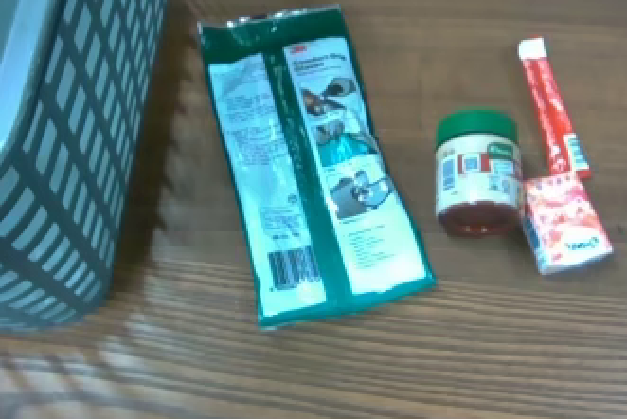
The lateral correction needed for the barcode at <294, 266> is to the left.
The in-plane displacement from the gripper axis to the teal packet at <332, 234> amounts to 0.4 cm to the right and 18.1 cm down.
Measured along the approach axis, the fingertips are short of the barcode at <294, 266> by 32.5 cm.
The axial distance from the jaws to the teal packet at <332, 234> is 34.7 cm.
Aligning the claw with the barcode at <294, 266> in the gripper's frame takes 2.5 cm to the left and 19.6 cm down.
